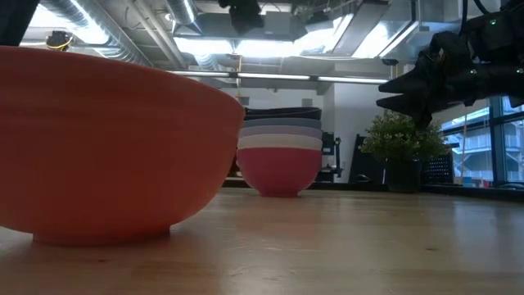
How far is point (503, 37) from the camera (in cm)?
41.1
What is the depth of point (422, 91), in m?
0.418
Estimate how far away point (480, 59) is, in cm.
44.2
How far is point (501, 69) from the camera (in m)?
0.406
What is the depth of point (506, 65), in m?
0.406
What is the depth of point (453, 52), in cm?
36.2
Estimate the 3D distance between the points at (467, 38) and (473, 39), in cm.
1.8
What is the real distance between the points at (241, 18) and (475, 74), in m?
0.392
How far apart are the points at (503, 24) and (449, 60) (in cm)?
15.1
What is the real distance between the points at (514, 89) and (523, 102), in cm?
2.3
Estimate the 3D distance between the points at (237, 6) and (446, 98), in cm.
39.4
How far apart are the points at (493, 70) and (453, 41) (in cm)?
9.8
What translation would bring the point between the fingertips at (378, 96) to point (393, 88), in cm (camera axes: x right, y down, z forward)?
1.1, -0.6, -3.1
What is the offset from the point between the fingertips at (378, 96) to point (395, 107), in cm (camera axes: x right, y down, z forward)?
3.0, 2.0, 0.3
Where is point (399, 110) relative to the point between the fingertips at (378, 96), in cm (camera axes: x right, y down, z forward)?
3.7, 2.4, 0.3
